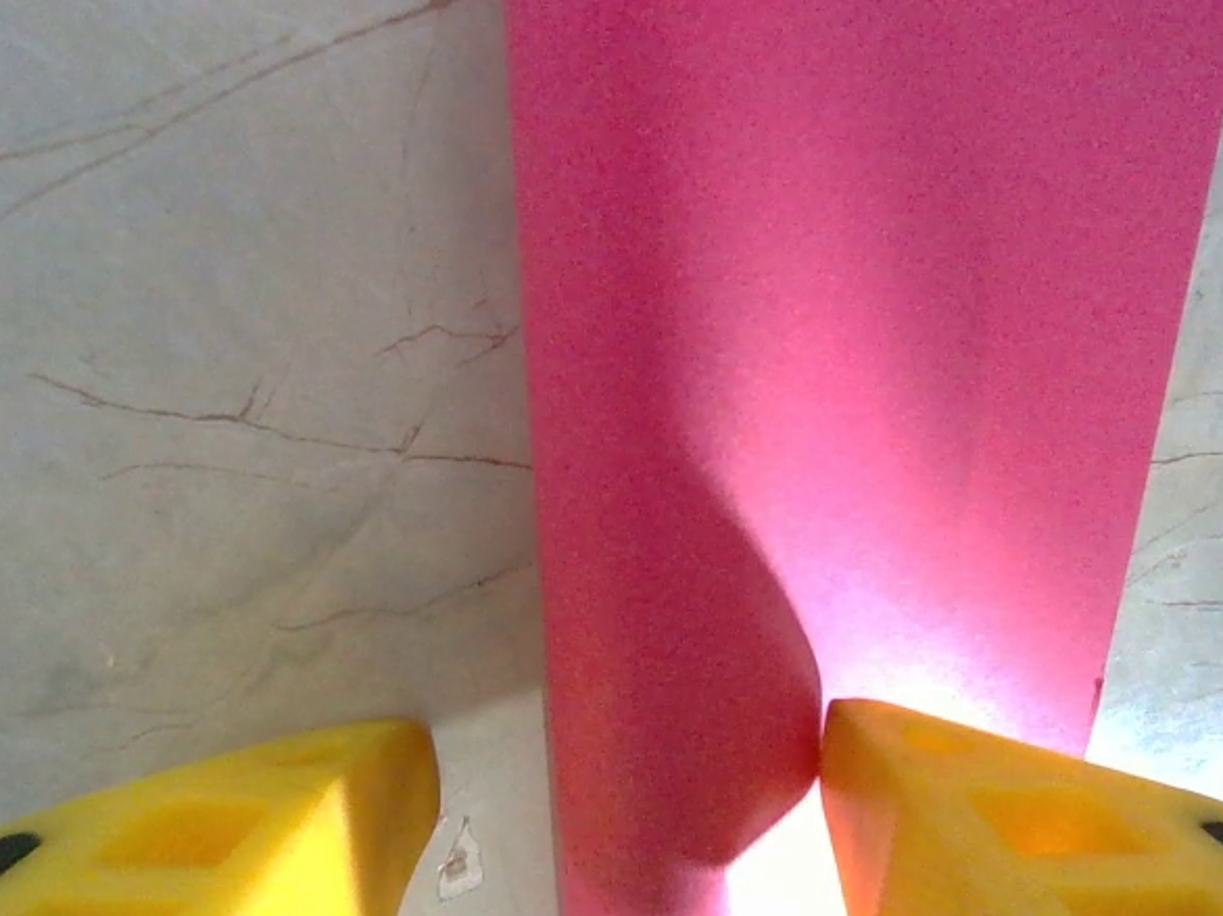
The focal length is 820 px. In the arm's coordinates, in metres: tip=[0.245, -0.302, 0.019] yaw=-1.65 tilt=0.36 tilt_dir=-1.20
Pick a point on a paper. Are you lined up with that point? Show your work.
Paper: at (867, 307)
Spot straight below the gripper: (610, 744)
Gap right in the image ≈ 0.027 m
Gap up in the image ≈ 0.048 m
Image right, in the arm's axes = (cos(yaw), sin(yaw)) = (cos(-1.65), sin(-1.65)) = (-0.079, -0.997)
Image up, in the arm's axes = (-sin(yaw), cos(yaw)) = (0.997, -0.079)
Move = gap right · image right + gap up · image up = 0.027 · (-0.079, -0.997) + 0.048 · (0.997, -0.079) = (0.046, -0.031) m
Target = tip + move = (0.245, -0.302) + (0.046, -0.031) = (0.291, -0.333) m
Length of the move = √(0.046² + (-0.031)²) = 0.055 m
Lined up (within 0.02 m)? 0.055 ≥ 0.02, so no
